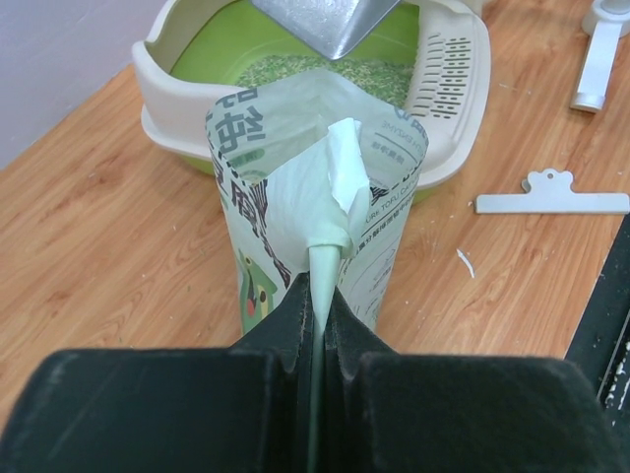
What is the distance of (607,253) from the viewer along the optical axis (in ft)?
1.219

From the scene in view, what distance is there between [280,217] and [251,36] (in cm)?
49.7

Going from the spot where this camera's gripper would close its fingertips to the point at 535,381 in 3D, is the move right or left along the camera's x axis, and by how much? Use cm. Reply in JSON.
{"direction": "right", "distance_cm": 1.9}

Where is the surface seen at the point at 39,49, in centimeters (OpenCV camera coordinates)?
(-37.6, -25.4, 50.8)

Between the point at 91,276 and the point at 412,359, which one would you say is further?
the point at 91,276

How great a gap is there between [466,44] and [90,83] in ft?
1.764

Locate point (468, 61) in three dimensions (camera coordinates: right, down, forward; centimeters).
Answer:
(15.0, -18.3, 39.0)

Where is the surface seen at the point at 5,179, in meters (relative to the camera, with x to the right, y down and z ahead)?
(-0.436, -0.083, 0.525)

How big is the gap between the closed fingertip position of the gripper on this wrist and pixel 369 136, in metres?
0.099

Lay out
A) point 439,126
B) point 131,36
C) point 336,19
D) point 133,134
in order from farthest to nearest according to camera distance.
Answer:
point 131,36 > point 133,134 > point 439,126 > point 336,19

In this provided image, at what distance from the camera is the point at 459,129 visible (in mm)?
352

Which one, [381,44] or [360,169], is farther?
[381,44]

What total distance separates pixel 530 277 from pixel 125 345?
40.9 cm

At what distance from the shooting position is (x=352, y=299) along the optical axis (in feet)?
0.540

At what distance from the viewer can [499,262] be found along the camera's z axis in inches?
15.00

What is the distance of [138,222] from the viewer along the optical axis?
1.516 feet

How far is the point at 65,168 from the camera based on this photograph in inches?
20.47

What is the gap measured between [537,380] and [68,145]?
65.2 centimetres

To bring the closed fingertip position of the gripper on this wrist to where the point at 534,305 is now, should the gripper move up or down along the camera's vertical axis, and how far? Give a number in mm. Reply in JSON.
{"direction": "down", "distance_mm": 43}

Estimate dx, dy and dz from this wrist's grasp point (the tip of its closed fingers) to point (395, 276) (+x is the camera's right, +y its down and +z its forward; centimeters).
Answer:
(7.5, 1.8, 23.9)

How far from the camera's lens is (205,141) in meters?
0.379

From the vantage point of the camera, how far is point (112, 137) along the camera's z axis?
21.22 inches

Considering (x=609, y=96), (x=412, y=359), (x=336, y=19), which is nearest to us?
(x=412, y=359)

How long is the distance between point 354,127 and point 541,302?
32.0cm

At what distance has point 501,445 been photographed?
29mm

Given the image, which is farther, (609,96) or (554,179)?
(609,96)

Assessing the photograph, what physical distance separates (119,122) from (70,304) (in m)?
0.276
